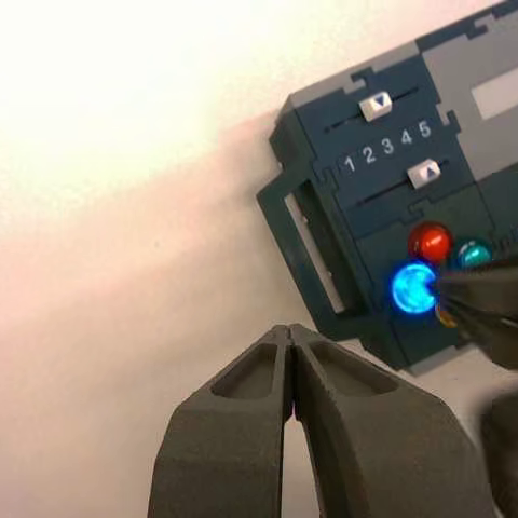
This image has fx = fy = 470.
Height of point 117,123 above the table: 0.0cm
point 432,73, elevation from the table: 8.5cm
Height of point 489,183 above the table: 8.6cm
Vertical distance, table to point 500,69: 8.5cm
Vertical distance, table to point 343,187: 8.6cm
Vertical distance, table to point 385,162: 8.6cm
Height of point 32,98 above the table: 0.0cm
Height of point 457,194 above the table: 8.6cm
